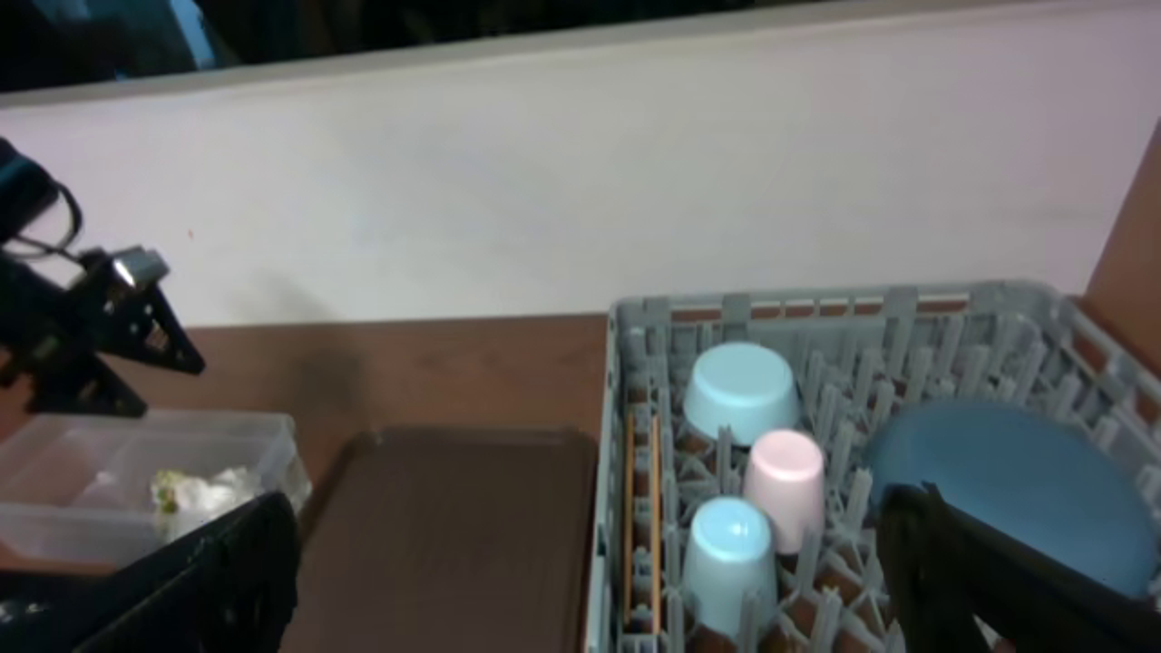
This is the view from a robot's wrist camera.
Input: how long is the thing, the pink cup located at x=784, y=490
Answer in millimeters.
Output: 102 mm
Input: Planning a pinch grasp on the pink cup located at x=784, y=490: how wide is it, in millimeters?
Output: 60 mm
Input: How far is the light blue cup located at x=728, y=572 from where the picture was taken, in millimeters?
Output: 413 mm
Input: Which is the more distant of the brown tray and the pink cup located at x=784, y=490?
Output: The brown tray
